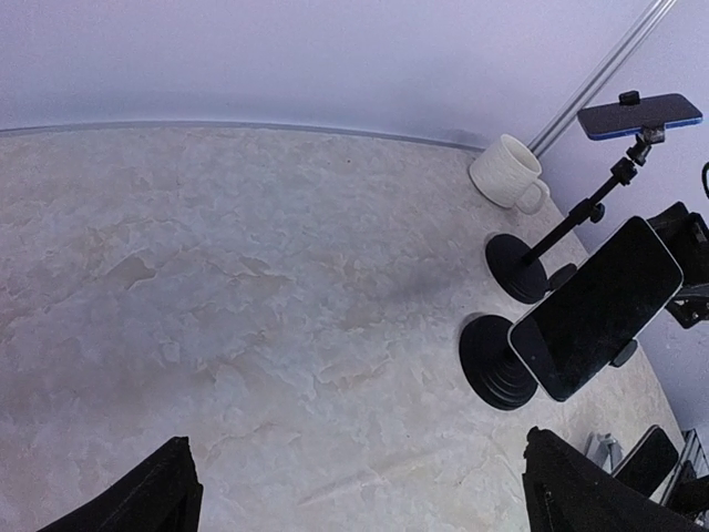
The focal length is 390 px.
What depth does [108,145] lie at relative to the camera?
34.5 cm

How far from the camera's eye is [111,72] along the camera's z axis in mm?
338

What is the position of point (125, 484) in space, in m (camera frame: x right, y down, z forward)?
(-0.050, 0.047, 0.066)

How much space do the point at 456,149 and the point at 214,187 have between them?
1.504ft

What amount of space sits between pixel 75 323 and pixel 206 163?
0.22 meters

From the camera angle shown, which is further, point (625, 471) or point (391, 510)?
point (625, 471)

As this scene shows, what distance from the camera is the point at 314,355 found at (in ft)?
1.06

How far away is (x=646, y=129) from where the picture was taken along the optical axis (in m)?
0.31

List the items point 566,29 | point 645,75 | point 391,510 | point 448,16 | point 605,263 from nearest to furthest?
1. point 605,263
2. point 391,510
3. point 448,16
4. point 566,29
5. point 645,75

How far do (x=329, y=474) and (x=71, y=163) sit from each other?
0.38 meters

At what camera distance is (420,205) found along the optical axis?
0.51 meters

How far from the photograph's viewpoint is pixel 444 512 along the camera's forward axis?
28.6cm

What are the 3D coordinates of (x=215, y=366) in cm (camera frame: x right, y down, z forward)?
(-10.8, 7.6, 28.1)

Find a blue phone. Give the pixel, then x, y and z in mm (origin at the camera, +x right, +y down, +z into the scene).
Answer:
[639, 114], at (313, -168, 329)

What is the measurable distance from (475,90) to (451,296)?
1.269ft

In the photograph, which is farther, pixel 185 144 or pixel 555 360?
pixel 185 144

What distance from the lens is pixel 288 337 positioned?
0.32 metres

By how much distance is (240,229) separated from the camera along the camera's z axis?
1.195ft
